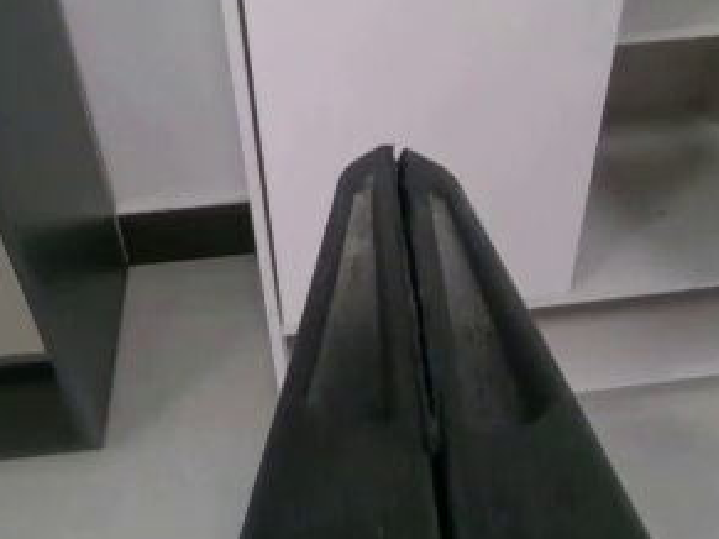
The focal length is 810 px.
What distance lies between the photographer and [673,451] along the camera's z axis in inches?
29.20

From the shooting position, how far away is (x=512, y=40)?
0.533m

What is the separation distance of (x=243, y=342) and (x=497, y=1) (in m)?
0.444

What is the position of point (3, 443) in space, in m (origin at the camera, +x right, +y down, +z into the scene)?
(-0.320, 0.156, 0.724)

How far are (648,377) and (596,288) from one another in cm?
12.9

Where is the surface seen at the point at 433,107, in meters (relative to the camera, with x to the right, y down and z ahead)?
(0.051, -0.113, 0.558)

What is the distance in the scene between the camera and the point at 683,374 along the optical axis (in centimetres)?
77.0

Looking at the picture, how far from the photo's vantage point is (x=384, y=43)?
1.708 ft

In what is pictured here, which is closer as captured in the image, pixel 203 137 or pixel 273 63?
pixel 273 63

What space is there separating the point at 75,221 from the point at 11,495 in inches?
9.73

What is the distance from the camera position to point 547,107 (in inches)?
22.52

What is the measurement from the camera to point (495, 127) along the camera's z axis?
1.893ft

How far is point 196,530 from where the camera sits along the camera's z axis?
2.242 ft

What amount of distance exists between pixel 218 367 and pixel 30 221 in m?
0.256

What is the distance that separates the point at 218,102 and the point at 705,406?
0.552 m

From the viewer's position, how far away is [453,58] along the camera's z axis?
53.4 centimetres

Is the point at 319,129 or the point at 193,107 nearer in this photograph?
the point at 319,129

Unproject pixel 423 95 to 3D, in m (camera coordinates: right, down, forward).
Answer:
(0.043, -0.120, 0.550)

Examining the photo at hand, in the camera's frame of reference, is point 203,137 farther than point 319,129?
Yes

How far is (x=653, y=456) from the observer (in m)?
0.738

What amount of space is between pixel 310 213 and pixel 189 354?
0.919 ft
